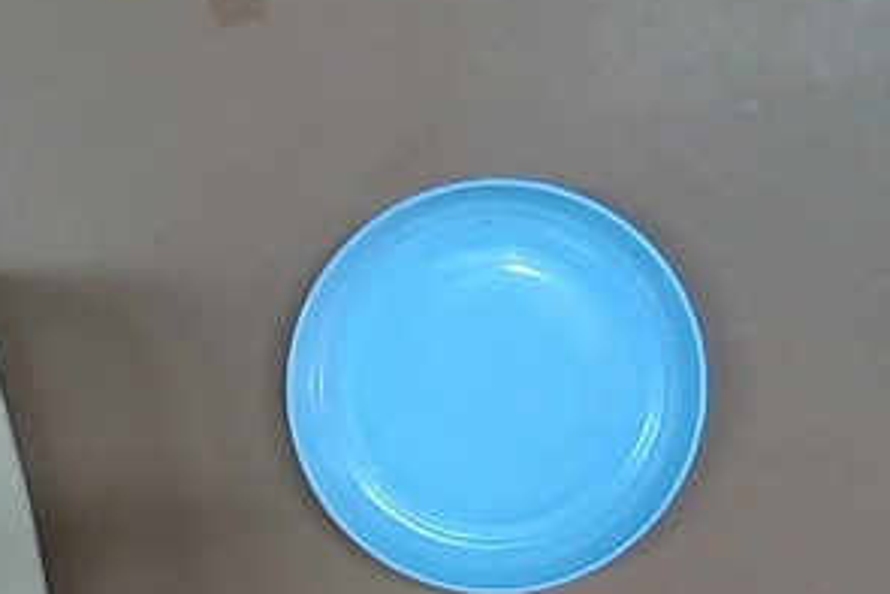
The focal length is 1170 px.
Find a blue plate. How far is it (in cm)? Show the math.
Position in the image: (496, 393)
Edge pixels: (288, 385), (704, 385)
Apparent size = 704 - 288 = 416 px
True size: about 19.9 cm
Distance from the camera = focal length * true size / apparent size = 1170 * 19.9 / 416 = 56.0 cm
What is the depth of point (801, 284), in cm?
56.3
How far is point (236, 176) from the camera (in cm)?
56.6
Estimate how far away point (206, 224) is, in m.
0.572
